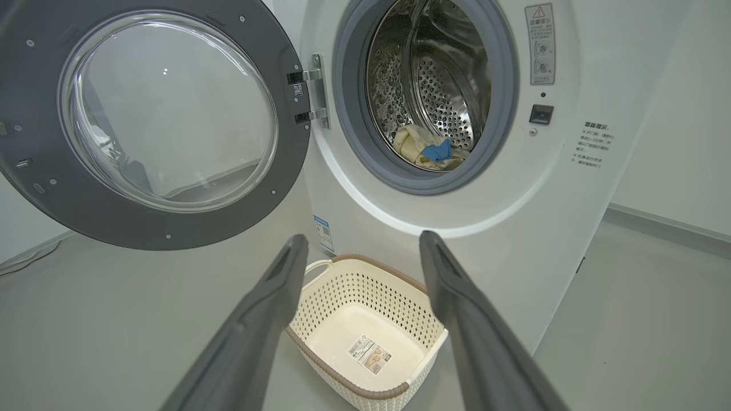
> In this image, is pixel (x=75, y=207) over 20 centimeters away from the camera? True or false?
true
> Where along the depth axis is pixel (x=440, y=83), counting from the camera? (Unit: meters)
Estimated at 0.687 meters.
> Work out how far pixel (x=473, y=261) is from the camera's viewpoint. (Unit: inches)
The camera is 18.1 inches from pixel (x=473, y=261).
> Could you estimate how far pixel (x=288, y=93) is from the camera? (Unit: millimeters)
Maybe 503 millimeters.
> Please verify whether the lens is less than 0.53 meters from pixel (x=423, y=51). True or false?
false
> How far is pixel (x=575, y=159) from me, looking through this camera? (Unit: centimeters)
It's 30.1 centimeters away.
